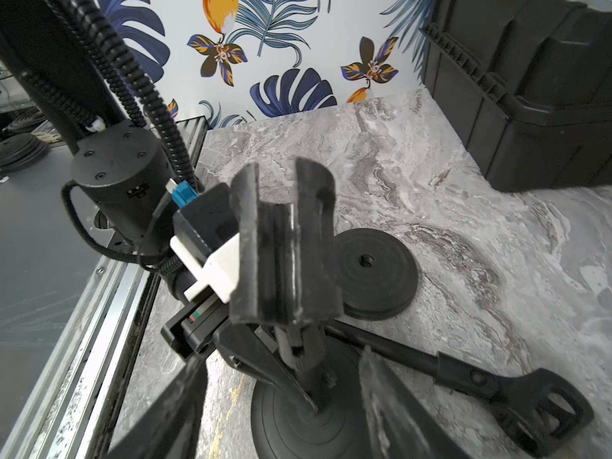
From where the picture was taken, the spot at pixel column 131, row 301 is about 31.3 cm away.
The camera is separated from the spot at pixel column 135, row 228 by 18.1 cm.
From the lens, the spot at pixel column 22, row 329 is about 29.8 cm away.
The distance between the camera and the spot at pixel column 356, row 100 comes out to 67.2 cm.
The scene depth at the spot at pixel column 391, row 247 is 30.9 cm.
